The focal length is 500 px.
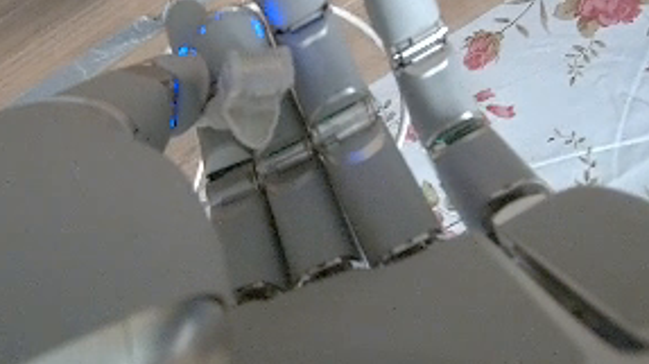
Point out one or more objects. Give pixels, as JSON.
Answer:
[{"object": "cable", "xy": [353, 7]}]

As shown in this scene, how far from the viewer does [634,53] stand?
500 millimetres

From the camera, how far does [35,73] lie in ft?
0.793

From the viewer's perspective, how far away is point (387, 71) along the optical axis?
51.2cm

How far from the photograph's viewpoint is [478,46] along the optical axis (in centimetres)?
52.1

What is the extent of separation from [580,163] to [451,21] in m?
0.166

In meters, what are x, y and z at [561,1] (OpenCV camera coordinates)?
(0.233, -0.168, 0.523)

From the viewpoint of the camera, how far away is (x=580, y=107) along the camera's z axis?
494 millimetres

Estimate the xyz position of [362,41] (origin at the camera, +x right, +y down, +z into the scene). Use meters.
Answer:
(0.030, -0.110, 0.425)

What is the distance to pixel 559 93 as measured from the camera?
0.499 m

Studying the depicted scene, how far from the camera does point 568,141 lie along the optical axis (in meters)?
0.488

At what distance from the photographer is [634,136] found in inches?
18.97
